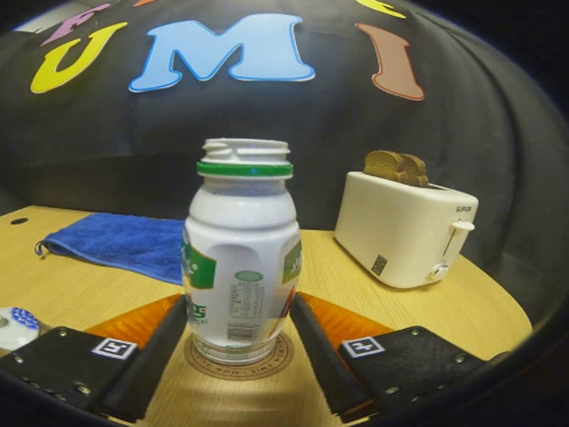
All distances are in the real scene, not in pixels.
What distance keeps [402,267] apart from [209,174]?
0.891 ft

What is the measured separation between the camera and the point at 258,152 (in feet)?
0.306

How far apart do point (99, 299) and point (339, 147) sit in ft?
1.539

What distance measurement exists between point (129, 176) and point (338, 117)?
44.3 cm

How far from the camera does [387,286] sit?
288mm

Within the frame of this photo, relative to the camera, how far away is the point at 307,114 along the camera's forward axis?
367 millimetres

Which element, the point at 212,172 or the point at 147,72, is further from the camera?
the point at 147,72

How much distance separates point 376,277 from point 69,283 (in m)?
0.430

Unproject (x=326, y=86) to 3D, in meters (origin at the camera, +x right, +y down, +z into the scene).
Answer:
(0.102, -0.266, 0.340)

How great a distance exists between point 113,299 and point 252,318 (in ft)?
0.620

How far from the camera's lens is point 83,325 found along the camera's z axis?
120 millimetres

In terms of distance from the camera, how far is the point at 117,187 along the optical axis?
1.241 feet

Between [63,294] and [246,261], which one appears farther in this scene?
[63,294]

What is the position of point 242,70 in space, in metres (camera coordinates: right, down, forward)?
(-0.049, -0.293, 0.310)

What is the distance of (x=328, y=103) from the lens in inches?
14.07

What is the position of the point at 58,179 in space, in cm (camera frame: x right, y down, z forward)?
(-58.3, -12.4, 34.0)

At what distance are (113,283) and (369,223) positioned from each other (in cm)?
37.0

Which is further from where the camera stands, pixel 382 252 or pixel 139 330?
pixel 382 252

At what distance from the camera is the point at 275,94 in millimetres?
341

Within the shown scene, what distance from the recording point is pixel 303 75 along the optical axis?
0.326 meters

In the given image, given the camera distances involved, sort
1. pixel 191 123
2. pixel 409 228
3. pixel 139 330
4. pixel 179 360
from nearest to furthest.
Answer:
pixel 139 330 → pixel 179 360 → pixel 409 228 → pixel 191 123

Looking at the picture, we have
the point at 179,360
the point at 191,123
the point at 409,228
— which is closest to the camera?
the point at 179,360

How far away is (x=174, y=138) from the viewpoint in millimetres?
354
